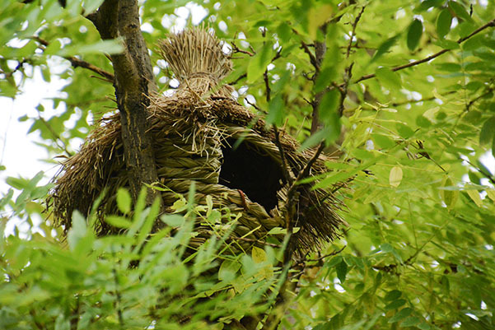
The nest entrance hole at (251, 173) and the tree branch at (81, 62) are 28.9cm apart.
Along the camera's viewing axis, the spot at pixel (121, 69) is 100.8cm out.
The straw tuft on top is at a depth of 114.9cm.
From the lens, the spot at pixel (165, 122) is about 102.2cm away.
